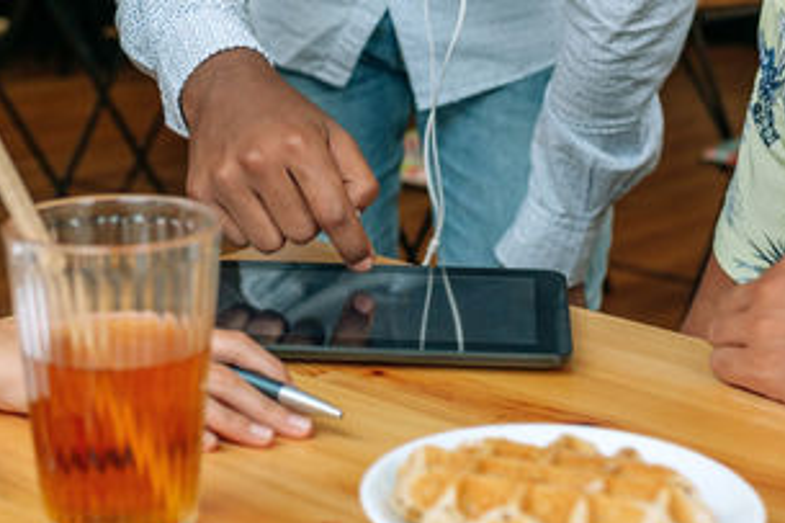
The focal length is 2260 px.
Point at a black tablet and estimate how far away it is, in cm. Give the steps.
Location: (400, 313)
Endpoints: (217, 302), (567, 323)
Size in pixels = √((567 − 217)² + (323 − 302)²) = 351 px
Physical size ≈ 21.1 cm
Depth = focal length × physical size / size in pixels = 2260 × 21.1 / 351 = 135.9 cm
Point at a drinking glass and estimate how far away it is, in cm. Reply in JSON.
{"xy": [117, 364], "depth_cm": 99.0}
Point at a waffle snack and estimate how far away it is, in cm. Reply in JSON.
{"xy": [554, 506], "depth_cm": 96.2}
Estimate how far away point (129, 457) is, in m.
1.003
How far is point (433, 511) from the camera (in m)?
0.976
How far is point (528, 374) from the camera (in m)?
1.273
